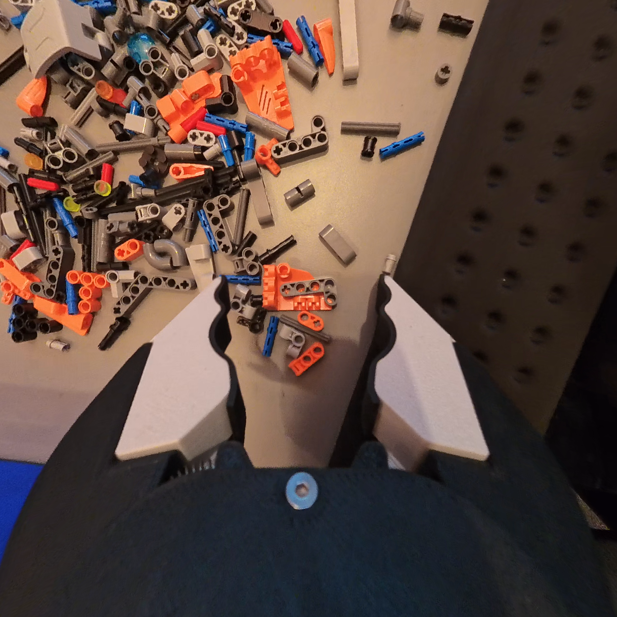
From the look of it, point (364,319) is 15.7 centimeters from the camera.
The estimated depth of point (167,249) from the camera is 14.8 centimeters.
The camera sees point (301,208) at a depth of 15.1 centimeters.
The estimated depth of point (579,285) from the camera is 13.2 centimeters.
A string stretched from point (167,249) to point (458,243) would measure 15.3 centimeters.
The photo places point (458,243) at a depth of 13.3 centimeters.
The distance from the camera to point (100,181) is 14.5 centimeters.
